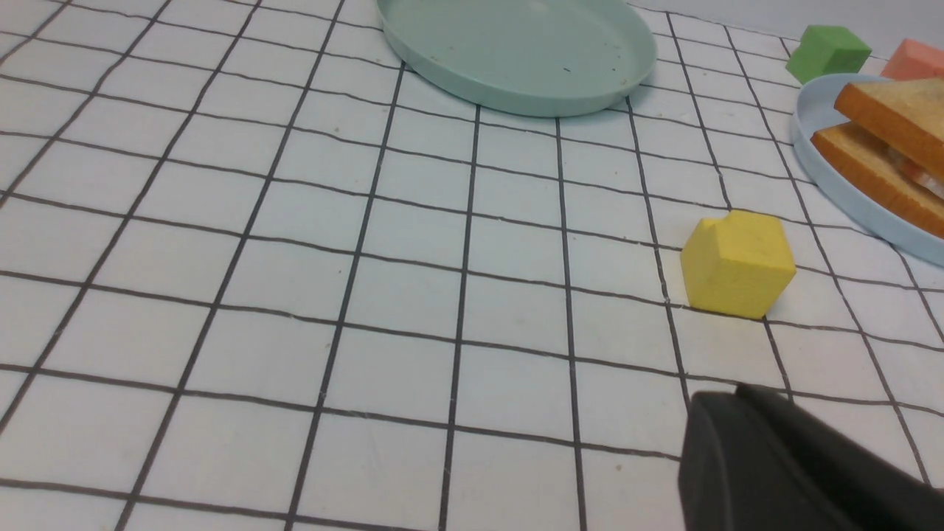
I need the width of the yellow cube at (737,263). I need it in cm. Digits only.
5.0
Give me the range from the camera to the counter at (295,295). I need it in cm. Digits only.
26.3
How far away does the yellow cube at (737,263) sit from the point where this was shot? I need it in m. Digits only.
0.282
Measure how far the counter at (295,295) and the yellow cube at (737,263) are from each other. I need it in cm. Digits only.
18.3
